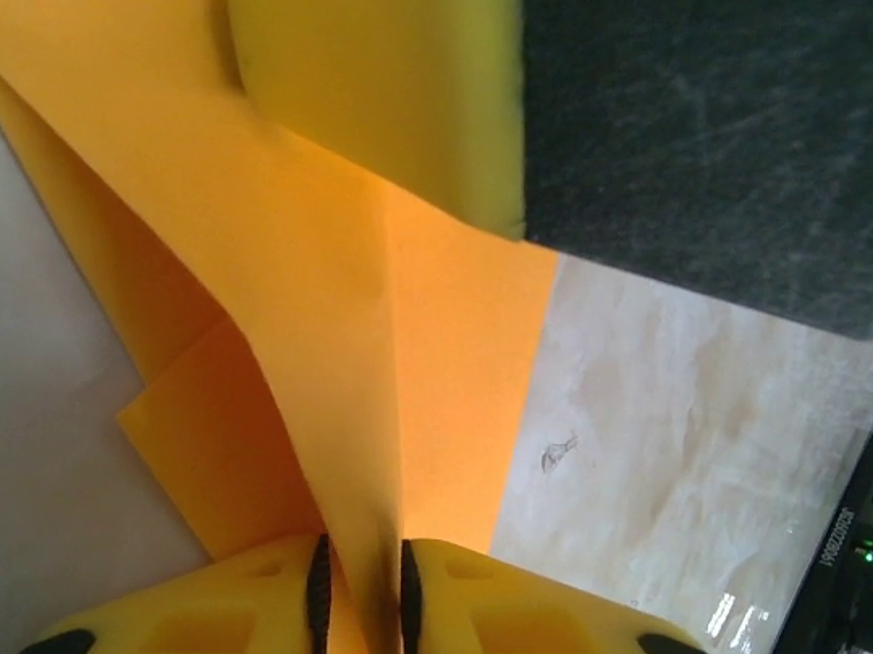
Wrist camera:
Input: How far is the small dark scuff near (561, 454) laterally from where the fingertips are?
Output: right: 4.4 centimetres
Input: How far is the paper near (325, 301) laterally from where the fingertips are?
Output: left: 0.6 centimetres
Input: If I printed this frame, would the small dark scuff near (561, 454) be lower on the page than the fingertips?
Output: no
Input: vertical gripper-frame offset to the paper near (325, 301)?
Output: up: 3.8 centimetres
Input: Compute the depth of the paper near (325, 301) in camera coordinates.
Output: 8.8 centimetres
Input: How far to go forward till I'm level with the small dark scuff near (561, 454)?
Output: 4.7 centimetres
